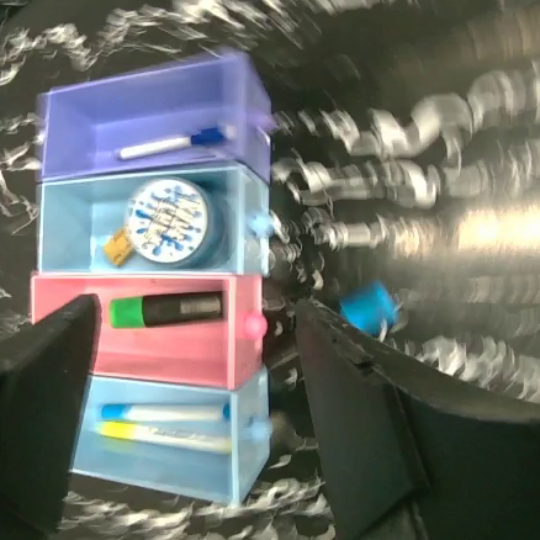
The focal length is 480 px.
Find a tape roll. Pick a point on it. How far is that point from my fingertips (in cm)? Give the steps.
Where the fingertips would meet: pixel (197, 311), depth ≈ 14.9 cm
Tape roll: pixel (167, 223), depth ≈ 33.7 cm
Ahead = object depth - fingertip depth = 33.7 - 14.9 = 18.8 cm
Right of the fingertips ≈ -2.4 cm
Down from the fingertips ≈ -3.7 cm
Total distance = √(ahead² + right² + down²) = √(18.8² + (-2.4)² + (-3.7)²) = 19.3 cm
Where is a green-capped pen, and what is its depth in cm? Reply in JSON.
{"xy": [147, 311], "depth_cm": 39.5}
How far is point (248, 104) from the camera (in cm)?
33.2
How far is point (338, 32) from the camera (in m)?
0.38
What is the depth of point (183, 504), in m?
0.40
